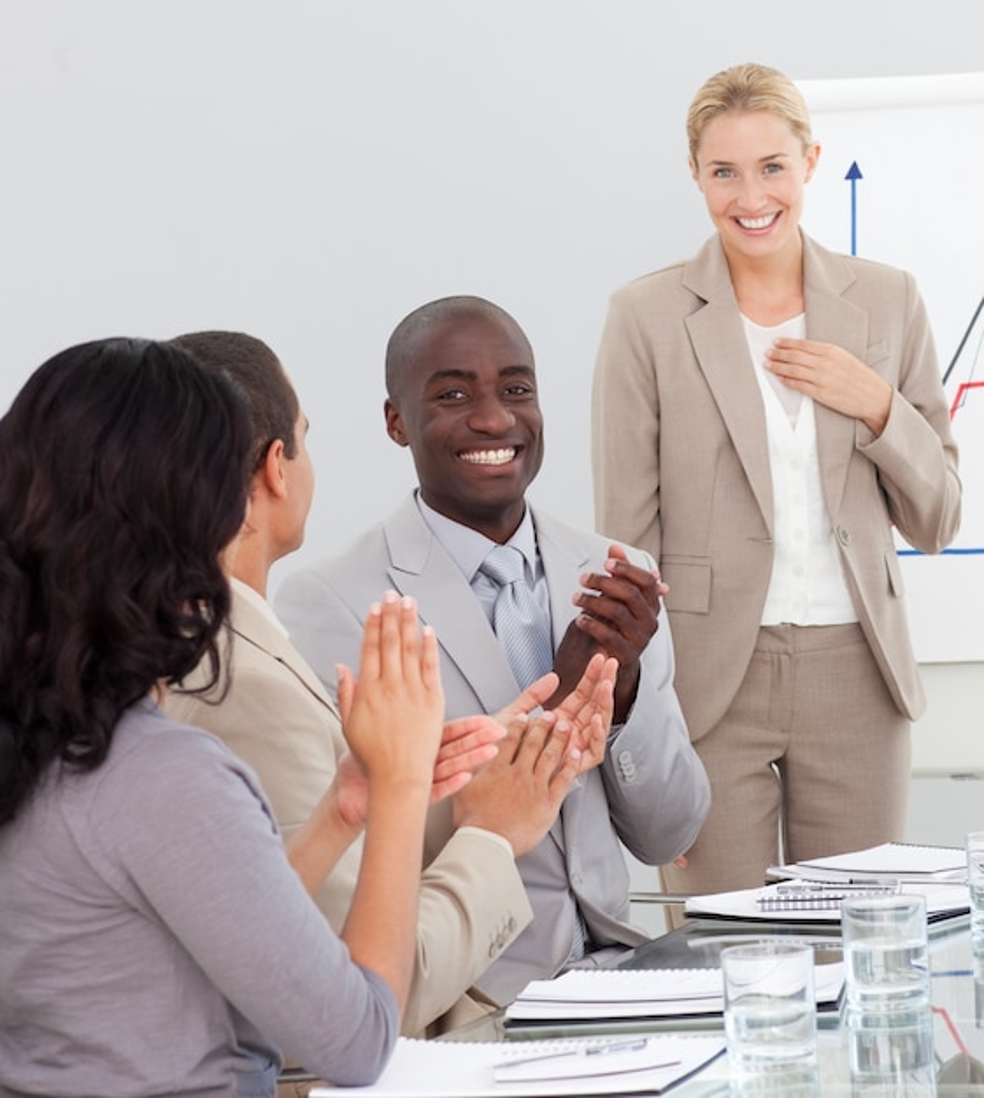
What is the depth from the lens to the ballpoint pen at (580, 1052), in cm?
303.0
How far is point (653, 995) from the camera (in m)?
3.198
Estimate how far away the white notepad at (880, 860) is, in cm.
365.1
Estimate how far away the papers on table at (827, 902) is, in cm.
350.7
